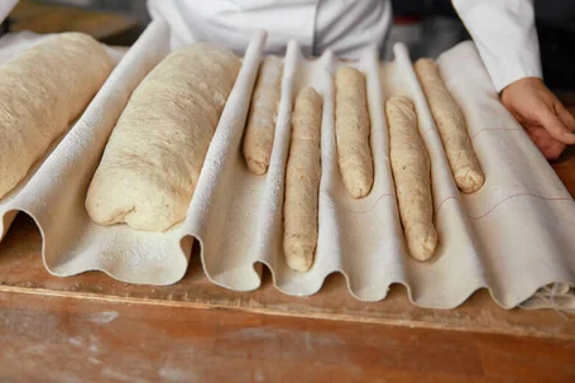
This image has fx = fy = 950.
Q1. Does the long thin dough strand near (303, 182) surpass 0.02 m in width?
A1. Yes

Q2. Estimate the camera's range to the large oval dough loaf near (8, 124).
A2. 115 cm.

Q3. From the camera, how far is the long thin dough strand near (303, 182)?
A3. I'd estimate 111 cm.

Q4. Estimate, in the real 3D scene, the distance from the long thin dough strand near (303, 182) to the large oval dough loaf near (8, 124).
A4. Looks like 36 cm.

